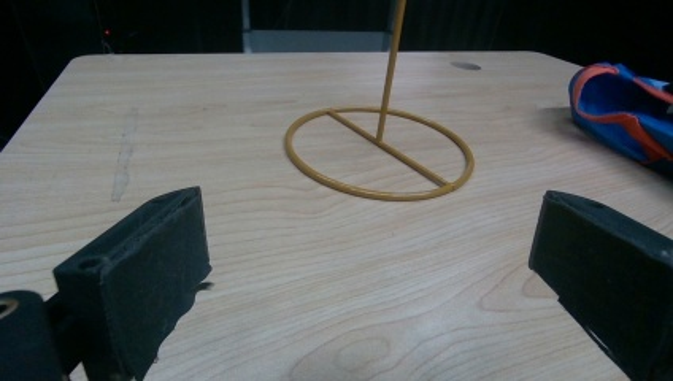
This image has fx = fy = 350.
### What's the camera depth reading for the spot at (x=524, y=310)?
approx. 6.7 inches

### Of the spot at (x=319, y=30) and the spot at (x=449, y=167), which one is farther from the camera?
the spot at (x=319, y=30)

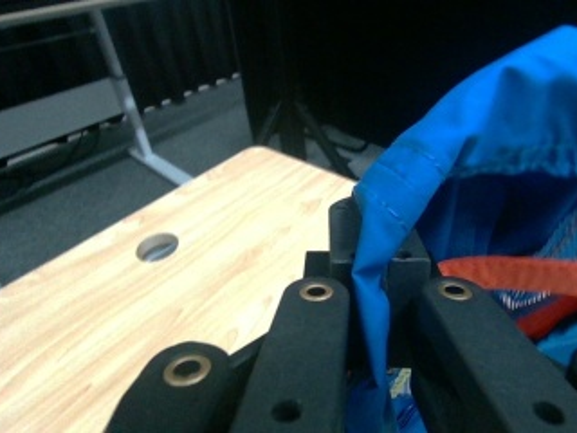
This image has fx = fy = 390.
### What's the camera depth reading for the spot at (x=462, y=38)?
approx. 45.1 inches

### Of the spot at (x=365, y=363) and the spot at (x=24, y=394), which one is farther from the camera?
the spot at (x=24, y=394)

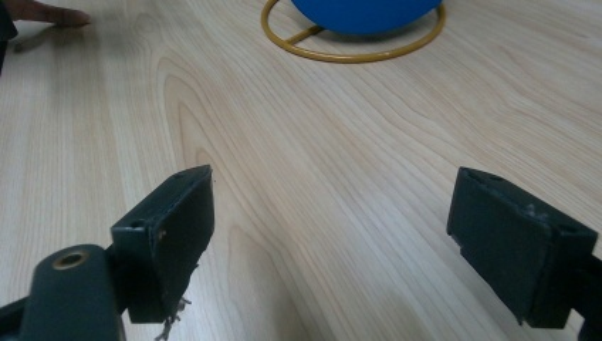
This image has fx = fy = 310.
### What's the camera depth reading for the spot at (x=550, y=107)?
approx. 7.3 inches

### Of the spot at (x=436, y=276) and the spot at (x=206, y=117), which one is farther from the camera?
the spot at (x=206, y=117)

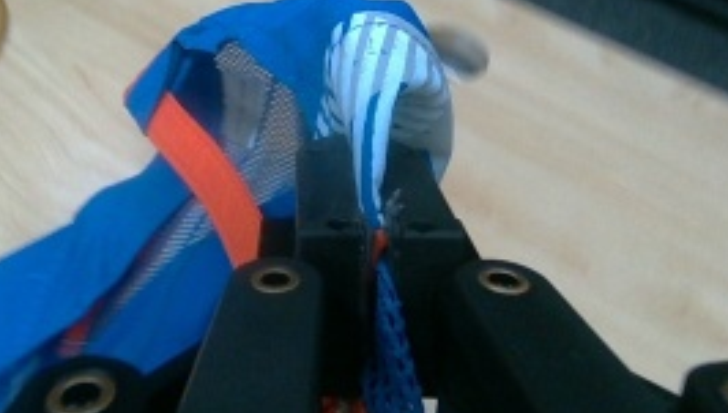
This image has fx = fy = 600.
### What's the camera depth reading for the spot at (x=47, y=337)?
approx. 8.4 inches

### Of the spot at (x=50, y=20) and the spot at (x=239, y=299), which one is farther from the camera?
the spot at (x=50, y=20)

